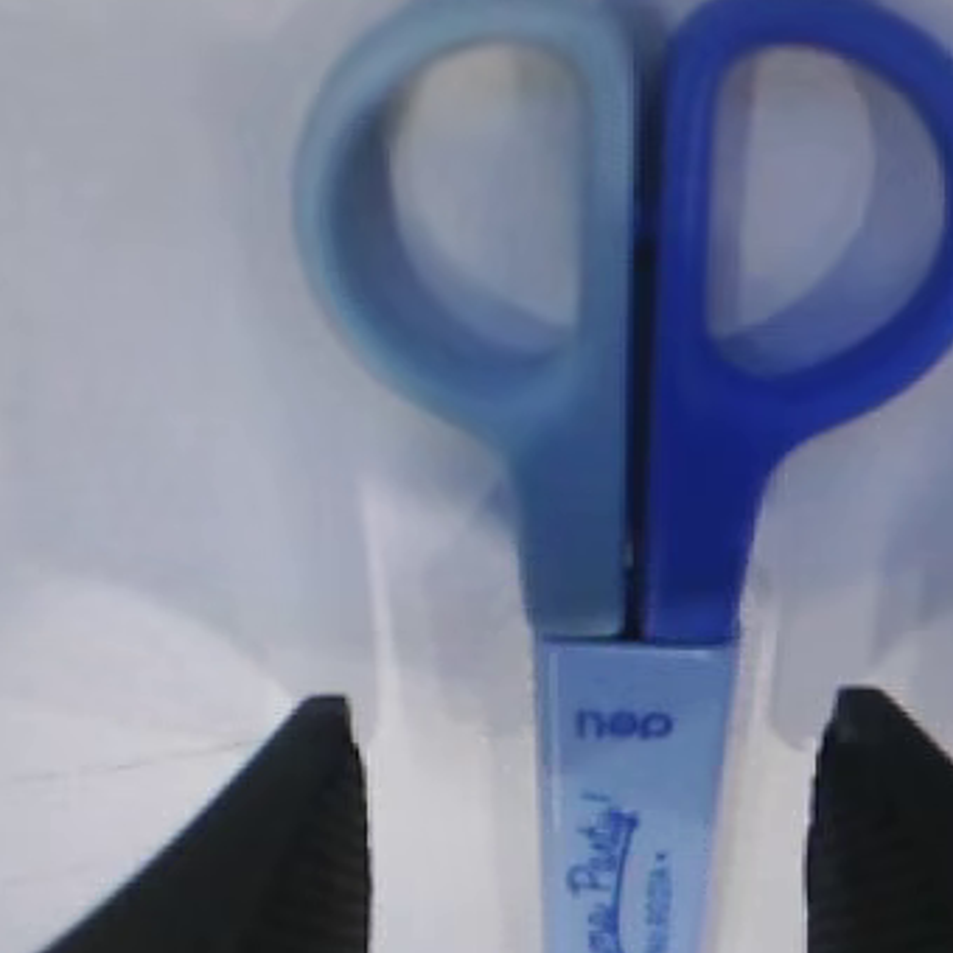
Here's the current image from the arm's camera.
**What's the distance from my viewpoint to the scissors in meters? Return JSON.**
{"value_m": 0.115}

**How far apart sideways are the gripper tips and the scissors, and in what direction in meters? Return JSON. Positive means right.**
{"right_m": 0.005}

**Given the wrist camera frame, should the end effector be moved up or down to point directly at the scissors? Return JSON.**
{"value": "up"}

